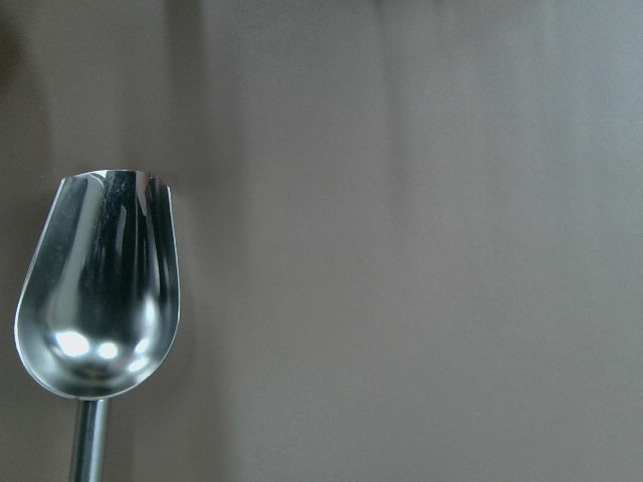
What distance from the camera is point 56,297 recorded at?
0.949 feet

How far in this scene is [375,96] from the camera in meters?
0.339

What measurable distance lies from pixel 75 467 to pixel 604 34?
470mm

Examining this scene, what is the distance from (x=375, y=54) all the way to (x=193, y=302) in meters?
0.222

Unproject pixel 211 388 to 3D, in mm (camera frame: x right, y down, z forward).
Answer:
(-78, 105, 328)

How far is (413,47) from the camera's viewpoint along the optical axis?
34.1 cm

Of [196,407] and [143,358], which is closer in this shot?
[143,358]

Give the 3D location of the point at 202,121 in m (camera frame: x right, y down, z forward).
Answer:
(-0.085, -0.084, 0.330)

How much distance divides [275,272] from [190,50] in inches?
6.66

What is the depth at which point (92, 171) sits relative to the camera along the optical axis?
0.324m

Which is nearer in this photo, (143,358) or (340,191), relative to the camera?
(143,358)

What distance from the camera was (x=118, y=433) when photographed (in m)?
0.323

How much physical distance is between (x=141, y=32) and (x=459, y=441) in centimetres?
37.3

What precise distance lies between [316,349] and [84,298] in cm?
15.7

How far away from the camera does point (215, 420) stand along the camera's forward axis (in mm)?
328

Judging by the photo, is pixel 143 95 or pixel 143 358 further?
pixel 143 95

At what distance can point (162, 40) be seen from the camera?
1.077ft

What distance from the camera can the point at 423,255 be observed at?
1.115 feet

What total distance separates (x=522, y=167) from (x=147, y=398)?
1.046 ft

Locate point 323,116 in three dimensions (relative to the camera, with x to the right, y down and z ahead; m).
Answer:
(0.000, -0.089, 0.336)

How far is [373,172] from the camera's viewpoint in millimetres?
338
